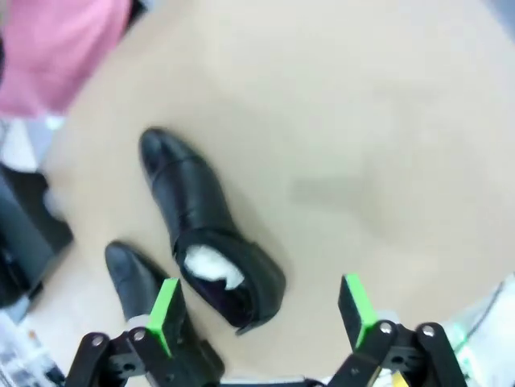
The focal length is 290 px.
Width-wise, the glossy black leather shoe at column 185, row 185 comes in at 75 millimeters.
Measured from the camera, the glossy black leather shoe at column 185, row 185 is 318 millimeters away.
